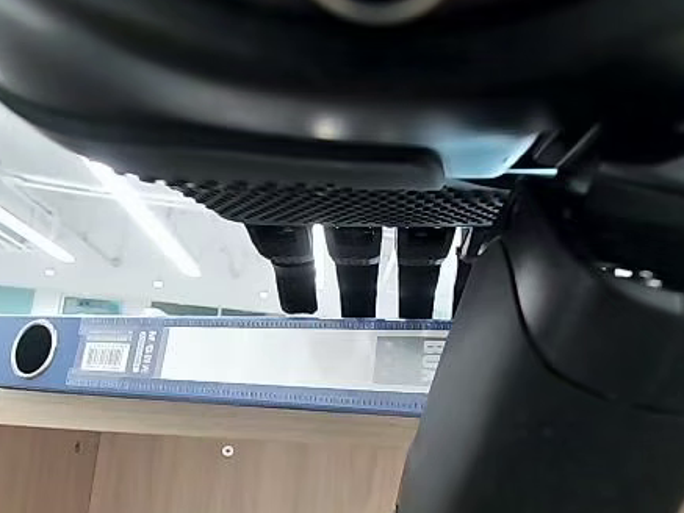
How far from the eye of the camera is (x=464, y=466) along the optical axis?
59mm

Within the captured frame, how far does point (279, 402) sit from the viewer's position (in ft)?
0.650

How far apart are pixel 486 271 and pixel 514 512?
32mm

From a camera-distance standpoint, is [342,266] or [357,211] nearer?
[357,211]

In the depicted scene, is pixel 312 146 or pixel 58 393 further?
pixel 58 393

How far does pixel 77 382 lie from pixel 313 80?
0.705ft

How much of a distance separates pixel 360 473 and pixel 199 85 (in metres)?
0.474

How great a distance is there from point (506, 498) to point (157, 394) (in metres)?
0.187

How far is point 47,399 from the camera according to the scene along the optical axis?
0.233 meters

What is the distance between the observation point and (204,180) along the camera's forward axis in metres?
0.069

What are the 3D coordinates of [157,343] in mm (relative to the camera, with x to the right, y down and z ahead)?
(-81, 39, 218)

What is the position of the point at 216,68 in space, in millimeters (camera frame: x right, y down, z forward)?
(-12, -18, 51)

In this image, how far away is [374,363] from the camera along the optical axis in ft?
0.625

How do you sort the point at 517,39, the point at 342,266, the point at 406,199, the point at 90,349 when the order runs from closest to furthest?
the point at 517,39 → the point at 406,199 → the point at 342,266 → the point at 90,349

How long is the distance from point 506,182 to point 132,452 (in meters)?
0.504

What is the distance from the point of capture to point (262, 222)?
0.106 m

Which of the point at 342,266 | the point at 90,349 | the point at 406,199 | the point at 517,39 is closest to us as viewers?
the point at 517,39

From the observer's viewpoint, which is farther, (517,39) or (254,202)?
(254,202)

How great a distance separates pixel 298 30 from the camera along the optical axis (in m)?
0.049

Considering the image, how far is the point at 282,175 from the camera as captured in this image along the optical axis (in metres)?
0.066

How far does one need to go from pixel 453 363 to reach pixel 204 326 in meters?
0.170

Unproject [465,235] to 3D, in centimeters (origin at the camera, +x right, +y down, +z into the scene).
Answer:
(3.2, -0.5, 12.0)

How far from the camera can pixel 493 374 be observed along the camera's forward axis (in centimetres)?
5.6
